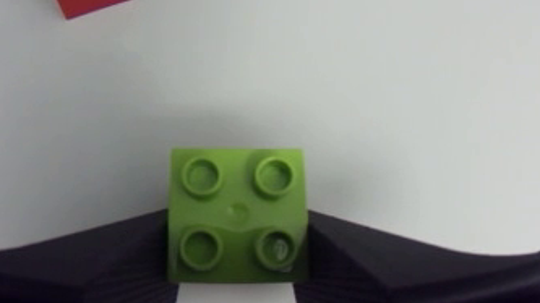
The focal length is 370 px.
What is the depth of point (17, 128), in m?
0.125
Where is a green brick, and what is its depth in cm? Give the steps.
Pixel: (235, 232)
Edge pixels: (169, 216), (307, 216)
Apparent span = 307 - 169 = 138 px
Real span ≈ 3.2 cm
Distance from the camera = focal length · real span / apparent span = 370 · 3.2 / 138 = 8.6 cm
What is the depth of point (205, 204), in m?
0.082
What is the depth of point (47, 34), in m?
0.141
